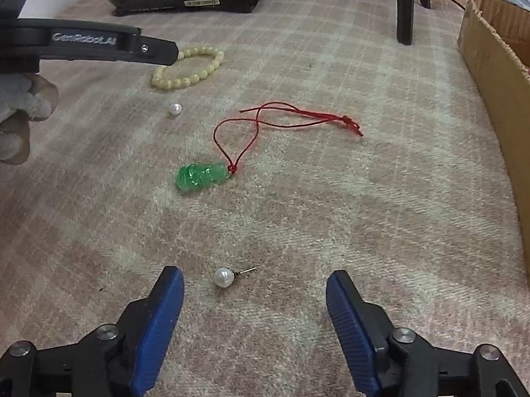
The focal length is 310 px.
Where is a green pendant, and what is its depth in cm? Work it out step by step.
Position in the image: (193, 176)
Opposite edges: (175, 181), (228, 170)
Size in the image = sqrt((228 - 175)^2 + (181 - 170)^2) = 54 px
Physical size: about 3.0 cm
Distance from the camera = focal length * physical size / size in the image = 310 * 3.0 / 54 = 17.2 cm
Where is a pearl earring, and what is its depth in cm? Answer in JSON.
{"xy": [224, 277], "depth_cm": 13.3}
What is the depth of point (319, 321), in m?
0.121
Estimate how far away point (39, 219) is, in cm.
17.3
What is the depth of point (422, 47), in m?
0.238
